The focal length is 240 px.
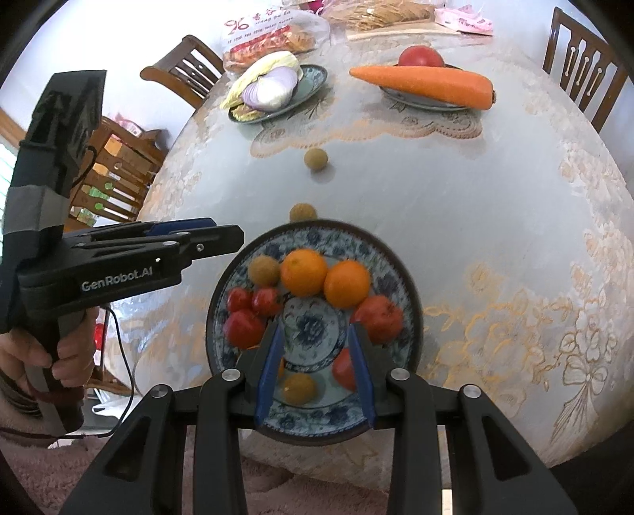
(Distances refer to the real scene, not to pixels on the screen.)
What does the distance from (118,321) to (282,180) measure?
33.9 cm

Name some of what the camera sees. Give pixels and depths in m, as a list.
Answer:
- blue-patterned plate (412,309): 0.153 m

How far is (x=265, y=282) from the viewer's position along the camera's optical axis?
0.192 m

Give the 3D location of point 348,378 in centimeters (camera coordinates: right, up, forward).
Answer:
(1.9, -7.0, 13.8)

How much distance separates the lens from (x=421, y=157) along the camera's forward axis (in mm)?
212

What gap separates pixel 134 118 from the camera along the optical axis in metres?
1.115

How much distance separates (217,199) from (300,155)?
11.8 cm

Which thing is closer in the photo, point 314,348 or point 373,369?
point 373,369

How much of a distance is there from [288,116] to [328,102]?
6.1 centimetres

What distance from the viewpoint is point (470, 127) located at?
0.674 ft

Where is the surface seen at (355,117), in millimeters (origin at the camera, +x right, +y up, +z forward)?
(47, 185, 261)

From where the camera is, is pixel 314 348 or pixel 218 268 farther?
pixel 218 268

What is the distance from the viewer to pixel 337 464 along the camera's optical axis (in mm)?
144

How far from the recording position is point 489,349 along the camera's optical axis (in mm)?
140

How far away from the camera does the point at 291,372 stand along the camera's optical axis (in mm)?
176

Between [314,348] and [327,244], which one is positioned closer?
[314,348]

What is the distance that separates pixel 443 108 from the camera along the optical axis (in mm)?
208

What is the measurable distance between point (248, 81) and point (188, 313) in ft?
1.162
